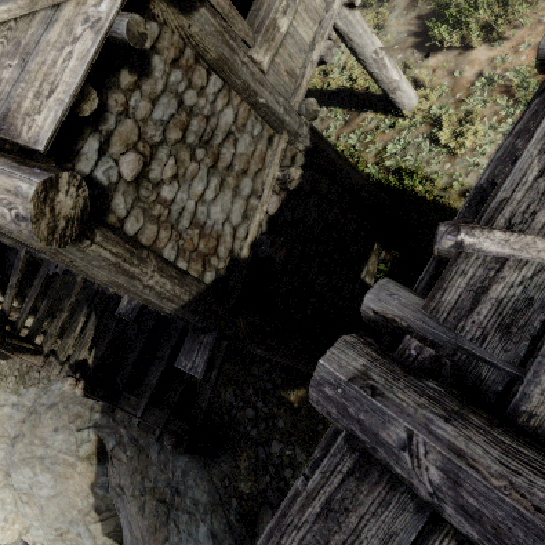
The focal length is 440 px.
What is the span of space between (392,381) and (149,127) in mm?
3545

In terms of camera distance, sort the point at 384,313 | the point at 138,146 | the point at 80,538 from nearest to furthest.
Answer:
the point at 384,313 < the point at 138,146 < the point at 80,538

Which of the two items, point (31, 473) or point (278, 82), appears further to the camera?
point (31, 473)

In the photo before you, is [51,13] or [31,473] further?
[31,473]

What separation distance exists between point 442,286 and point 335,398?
66 cm

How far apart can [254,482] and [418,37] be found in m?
9.10

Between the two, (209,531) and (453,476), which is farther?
(209,531)

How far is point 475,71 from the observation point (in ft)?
26.8

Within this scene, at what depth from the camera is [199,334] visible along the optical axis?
5369 millimetres

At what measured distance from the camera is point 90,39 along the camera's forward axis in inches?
124

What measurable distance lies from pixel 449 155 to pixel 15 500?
48.6 feet

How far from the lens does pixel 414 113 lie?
27.5 ft

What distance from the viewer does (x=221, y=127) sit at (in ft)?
16.2

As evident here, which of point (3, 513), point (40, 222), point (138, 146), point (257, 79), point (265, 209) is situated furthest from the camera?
point (3, 513)

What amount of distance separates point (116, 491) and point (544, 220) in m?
10.3

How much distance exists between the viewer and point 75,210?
3110mm

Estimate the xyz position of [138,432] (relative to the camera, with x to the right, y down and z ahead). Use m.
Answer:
(-2.98, 3.43, 9.71)

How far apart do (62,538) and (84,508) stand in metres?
1.70

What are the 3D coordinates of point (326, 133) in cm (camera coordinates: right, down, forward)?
(110, -306, 953)

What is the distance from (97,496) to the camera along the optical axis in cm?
1105

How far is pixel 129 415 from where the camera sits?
885 cm

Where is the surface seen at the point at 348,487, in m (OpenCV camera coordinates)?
(0.27, 0.82, 1.89)

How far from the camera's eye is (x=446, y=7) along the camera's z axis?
333 inches
